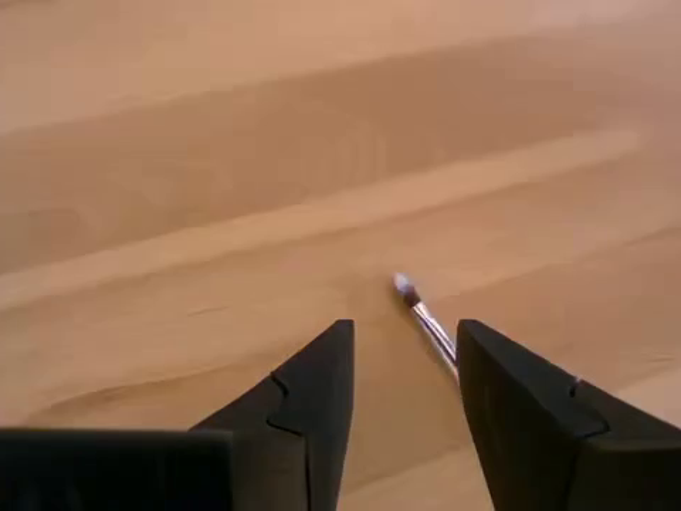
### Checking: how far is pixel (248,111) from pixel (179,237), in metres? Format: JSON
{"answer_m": 0.051}

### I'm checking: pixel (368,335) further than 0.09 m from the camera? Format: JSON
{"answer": true}

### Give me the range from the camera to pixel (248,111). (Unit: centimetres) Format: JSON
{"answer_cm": 16.3}

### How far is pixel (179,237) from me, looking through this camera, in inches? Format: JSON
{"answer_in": 5.9}

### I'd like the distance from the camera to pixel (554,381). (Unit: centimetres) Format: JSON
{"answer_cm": 7.2}

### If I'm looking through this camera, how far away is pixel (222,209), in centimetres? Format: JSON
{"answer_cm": 15.3}

